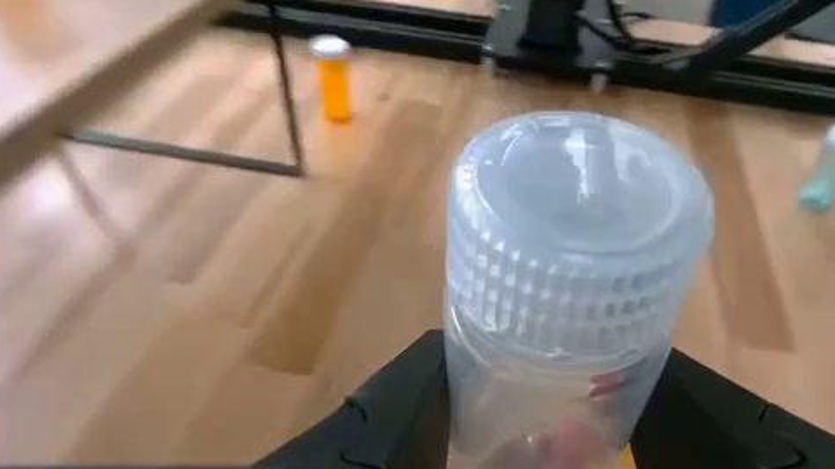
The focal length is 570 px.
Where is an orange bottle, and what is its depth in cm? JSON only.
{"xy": [330, 47], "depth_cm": 43.5}
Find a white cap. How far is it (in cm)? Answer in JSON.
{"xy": [579, 197], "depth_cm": 7.4}
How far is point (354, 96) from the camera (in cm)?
50.2
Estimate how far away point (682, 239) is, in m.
0.069
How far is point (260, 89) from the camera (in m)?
0.498
